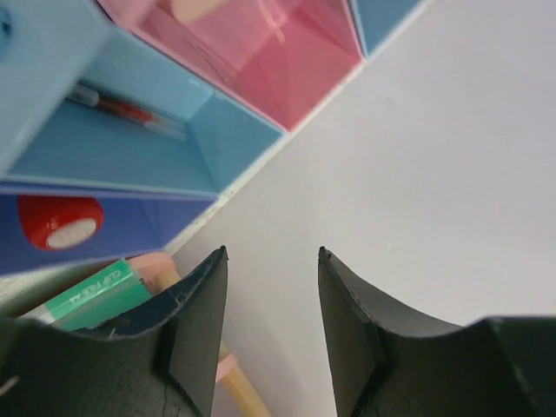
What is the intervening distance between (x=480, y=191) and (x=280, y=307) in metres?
0.301

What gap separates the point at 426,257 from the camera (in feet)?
1.364

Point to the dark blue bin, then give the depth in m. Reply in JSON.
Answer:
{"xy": [130, 228], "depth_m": 0.275}

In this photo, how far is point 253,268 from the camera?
50.7 cm

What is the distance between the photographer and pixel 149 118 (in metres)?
0.245

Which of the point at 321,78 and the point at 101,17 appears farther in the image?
the point at 321,78

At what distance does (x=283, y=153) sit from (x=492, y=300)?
1.035 ft

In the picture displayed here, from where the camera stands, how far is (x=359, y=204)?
0.445m

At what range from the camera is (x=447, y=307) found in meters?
0.408

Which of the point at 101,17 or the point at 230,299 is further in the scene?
the point at 230,299

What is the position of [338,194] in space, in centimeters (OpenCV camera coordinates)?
(8.3, -2.0, 45.5)

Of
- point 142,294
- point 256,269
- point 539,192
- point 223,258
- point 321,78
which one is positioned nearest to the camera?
point 223,258

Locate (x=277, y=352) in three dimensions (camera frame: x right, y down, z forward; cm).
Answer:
(0.2, 21.0, 49.6)

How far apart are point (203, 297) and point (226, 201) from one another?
1.384ft

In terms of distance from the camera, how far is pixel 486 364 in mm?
36

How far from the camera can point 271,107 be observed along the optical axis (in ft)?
0.848

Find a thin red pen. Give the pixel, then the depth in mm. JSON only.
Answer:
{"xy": [122, 109], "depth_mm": 222}

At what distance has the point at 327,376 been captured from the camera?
0.469 metres

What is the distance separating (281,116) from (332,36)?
6.6 cm
